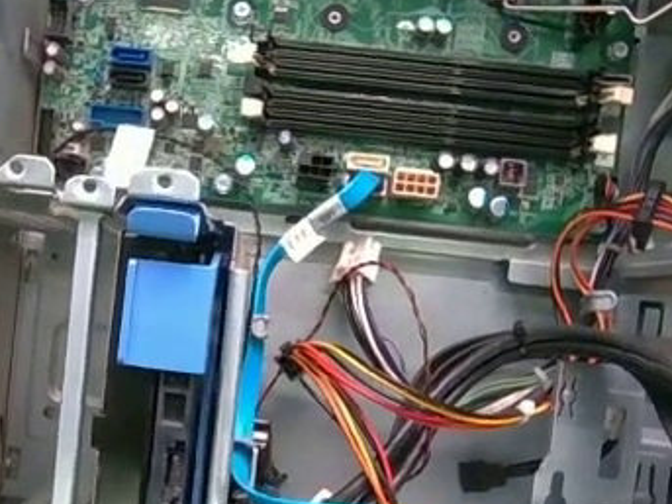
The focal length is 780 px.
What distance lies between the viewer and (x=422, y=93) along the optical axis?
0.334m

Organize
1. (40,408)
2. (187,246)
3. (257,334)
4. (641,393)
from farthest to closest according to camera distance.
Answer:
1. (40,408)
2. (641,393)
3. (257,334)
4. (187,246)

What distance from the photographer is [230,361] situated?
0.196m

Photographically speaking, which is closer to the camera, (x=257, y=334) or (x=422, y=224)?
(x=257, y=334)

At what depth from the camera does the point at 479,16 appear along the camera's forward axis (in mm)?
342

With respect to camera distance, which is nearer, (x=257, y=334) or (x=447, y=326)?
(x=257, y=334)

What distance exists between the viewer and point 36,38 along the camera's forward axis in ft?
1.039

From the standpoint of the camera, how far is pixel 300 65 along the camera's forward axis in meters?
0.328

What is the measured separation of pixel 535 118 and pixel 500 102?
0.016m

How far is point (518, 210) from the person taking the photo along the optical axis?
1.114 feet

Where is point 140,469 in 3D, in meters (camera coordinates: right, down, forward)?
(-0.049, 0.054, 0.186)

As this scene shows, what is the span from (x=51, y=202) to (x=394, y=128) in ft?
0.536

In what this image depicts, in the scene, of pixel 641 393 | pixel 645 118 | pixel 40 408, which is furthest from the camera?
pixel 645 118

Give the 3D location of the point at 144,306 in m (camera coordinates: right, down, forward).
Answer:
(-0.047, 0.013, 0.184)

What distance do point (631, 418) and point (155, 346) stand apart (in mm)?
193

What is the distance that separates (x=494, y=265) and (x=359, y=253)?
0.061 metres

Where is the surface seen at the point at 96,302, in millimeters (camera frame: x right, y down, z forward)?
(-60, 13, 191)

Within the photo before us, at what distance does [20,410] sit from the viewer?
327 mm

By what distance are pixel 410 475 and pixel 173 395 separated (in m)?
0.129

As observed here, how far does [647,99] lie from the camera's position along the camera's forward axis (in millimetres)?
354

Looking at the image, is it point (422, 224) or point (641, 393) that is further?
point (422, 224)

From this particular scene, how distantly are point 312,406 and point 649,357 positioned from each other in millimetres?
139

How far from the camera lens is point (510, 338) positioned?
298mm
